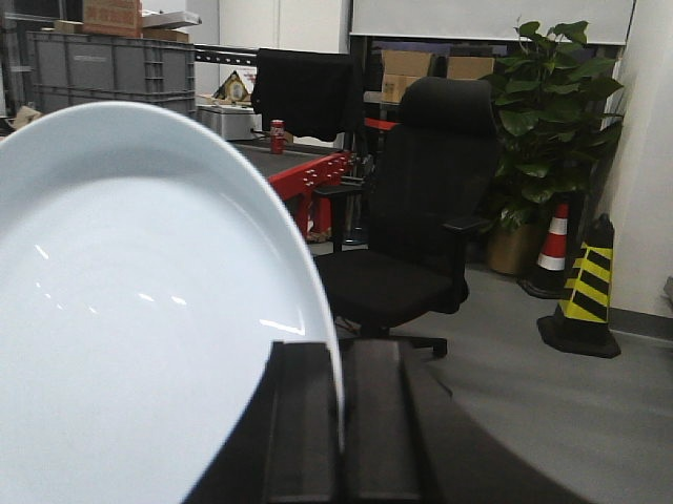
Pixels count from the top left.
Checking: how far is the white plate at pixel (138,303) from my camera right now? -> Roughly 0.17 meters from the viewpoint.
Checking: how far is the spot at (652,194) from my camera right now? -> Roughly 2.23 meters from the viewpoint.
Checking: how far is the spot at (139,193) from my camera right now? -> Roughly 0.18 meters from the viewpoint.
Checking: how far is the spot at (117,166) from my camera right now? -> Roughly 0.18 meters from the viewpoint.
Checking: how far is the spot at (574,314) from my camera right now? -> Roughly 2.25 meters from the viewpoint.
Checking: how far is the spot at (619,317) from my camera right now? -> Roughly 2.40 meters from the viewpoint.
